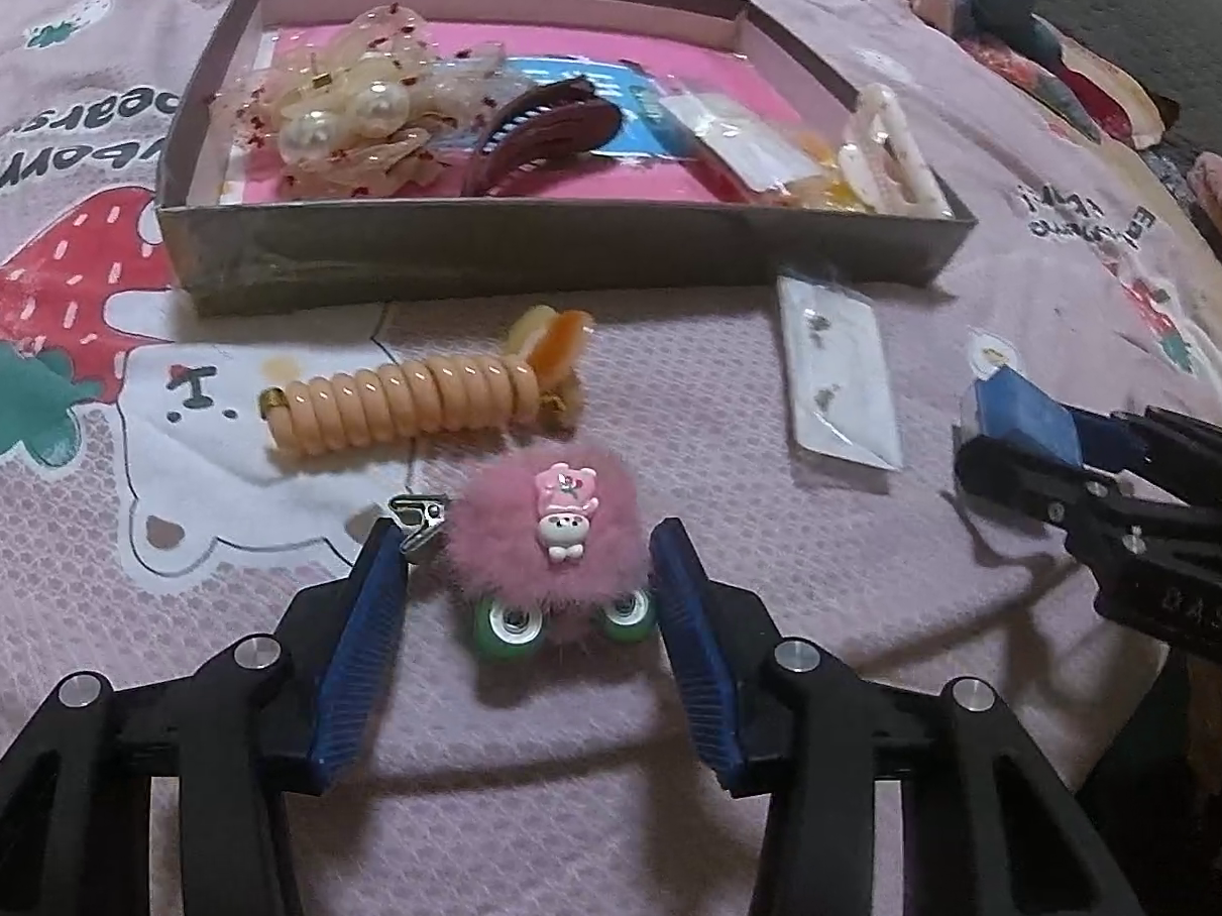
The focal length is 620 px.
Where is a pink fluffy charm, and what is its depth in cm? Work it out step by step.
Pixel: (544, 529)
Edge pixels: (449, 561), (643, 537)
Size in pixels = sqrt((643 - 449)**2 + (561 - 537)**2) = 195 px
Actual size ~ 3.5 cm
Depth = focal length * actual size / size in pixels = 620 * 3.5 / 195 = 11.1 cm
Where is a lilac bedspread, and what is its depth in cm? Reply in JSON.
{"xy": [605, 875], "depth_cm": 9.3}
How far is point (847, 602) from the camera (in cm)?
13.4
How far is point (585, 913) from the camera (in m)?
0.088
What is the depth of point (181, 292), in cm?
16.6
